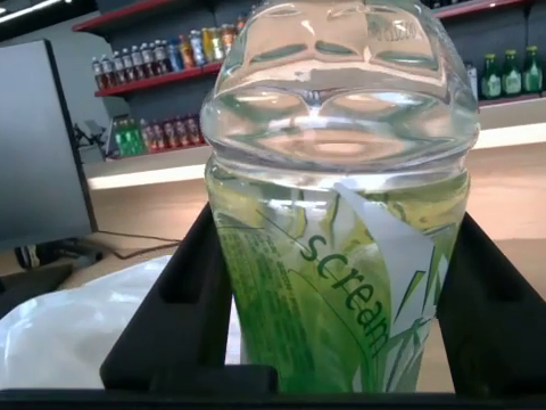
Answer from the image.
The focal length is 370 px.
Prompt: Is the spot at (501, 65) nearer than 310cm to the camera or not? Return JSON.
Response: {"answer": true}

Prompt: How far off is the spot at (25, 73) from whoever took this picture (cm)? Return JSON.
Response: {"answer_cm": 56.8}

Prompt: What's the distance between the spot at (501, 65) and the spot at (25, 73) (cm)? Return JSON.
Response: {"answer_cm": 196.0}

